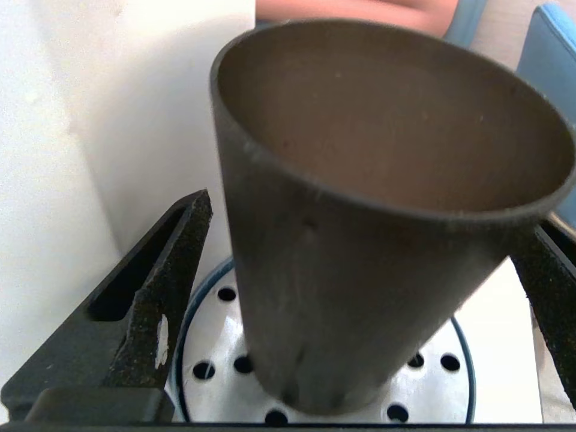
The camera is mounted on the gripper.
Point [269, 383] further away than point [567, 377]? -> yes
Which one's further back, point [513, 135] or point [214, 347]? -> Point [214, 347].
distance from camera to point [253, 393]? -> 14.4 cm, roughly.
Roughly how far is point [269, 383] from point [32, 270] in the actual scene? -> Roughly 8.0 cm in a straight line.
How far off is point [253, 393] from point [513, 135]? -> That's roughly 12.1 cm.
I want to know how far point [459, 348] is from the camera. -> About 16.2 cm from the camera.
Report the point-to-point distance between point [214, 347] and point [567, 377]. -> Close to 11.8 cm.
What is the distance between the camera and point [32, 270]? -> It's roughly 9.9 cm from the lens.
